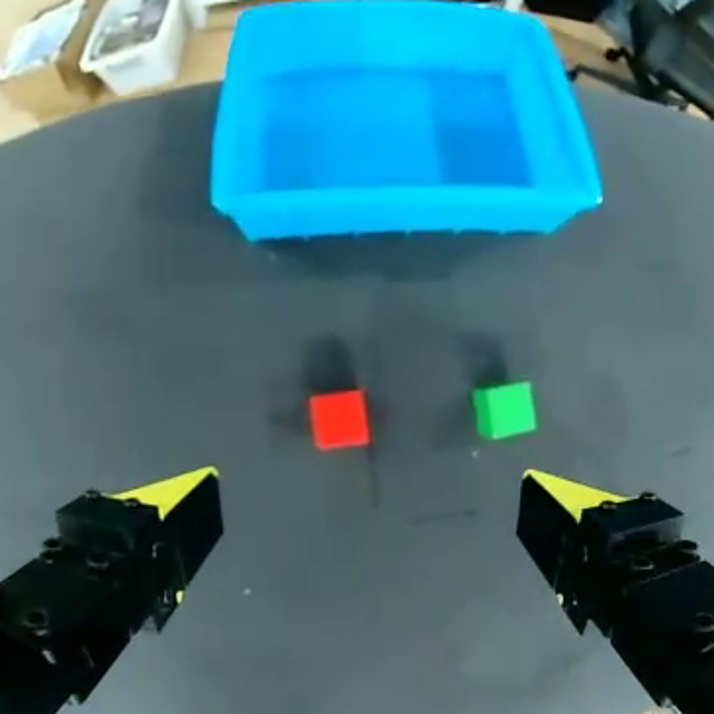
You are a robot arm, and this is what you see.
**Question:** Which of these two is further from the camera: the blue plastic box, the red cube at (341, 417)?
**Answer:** blue plastic box

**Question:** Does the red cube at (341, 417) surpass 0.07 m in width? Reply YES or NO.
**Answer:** NO

